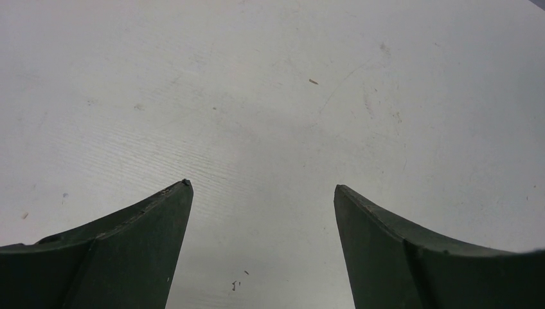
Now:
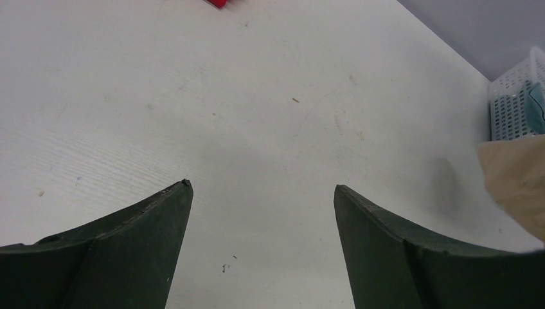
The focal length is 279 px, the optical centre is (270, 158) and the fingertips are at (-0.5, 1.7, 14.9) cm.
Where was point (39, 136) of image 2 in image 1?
[19, 152]
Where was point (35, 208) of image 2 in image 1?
[19, 231]
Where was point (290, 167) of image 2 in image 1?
[309, 163]
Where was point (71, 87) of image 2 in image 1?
[50, 94]
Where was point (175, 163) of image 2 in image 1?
[171, 169]
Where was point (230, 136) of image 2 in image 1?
[235, 132]
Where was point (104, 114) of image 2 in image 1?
[88, 120]
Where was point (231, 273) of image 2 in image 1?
[243, 291]
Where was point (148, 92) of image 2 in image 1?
[136, 90]
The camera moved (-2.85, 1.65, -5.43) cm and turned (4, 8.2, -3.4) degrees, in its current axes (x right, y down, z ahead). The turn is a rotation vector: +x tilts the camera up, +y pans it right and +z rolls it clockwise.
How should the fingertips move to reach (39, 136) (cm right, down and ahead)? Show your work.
In image 1: (19, 152)
Lens distortion: small
With the camera's turn undone = (19, 152) rotated by (-4, -8.2, 3.4) degrees = (-64, 154)
Disparity in x = -64 - 39 = -103 px
Pixels from centre = -64 - 270 = -334 px
Depth = (focal length · move right - pixels from centre · move ahead) / disparity = (279 · (-2.85) - (-334) · (-5.43)) / (-103) = (-795.15 - 1813.62) / (-103) = -2608.77 / (-103) = 25.3 cm
Right of the camera ≈ -21.3 cm
Down from the camera ≈ -2.0 cm
From the fingertips = (right, down, depth) - fingertips = (-21.3, -2.0, 25.3) - (-0.5, 1.7, 14.9) = (-20.8, -3.7, 10.4) cm
Between the fingers? no
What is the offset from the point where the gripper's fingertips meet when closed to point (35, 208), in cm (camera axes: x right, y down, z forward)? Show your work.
In image 1: (19, 231)
Lens distortion: small
With the camera's turn undone = (19, 231) rotated by (-4, -8.2, 3.4) degrees = (-77, 247)
Disparity in x = -77 - 35 = -112 px
Pixels from centre = -77 - 270 = -347 px
Depth = (focal length · move right - pixels from centre · move ahead) / disparity = (279 · (-2.85) - (-347) · (-5.43)) / (-112) = (-795.15 - 1884.21) / (-112) = -2679.36 / (-112) = 23.9 cm
Right of the camera ≈ -20.5 cm
Down from the camera ≈ 4.4 cm
From the fingertips = (right, down, depth) - fingertips = (-20.5, 4.4, 23.9) - (-0.5, 1.7, 14.9) = (-20.0, 2.7, 9.0) cm
Between the fingers? no
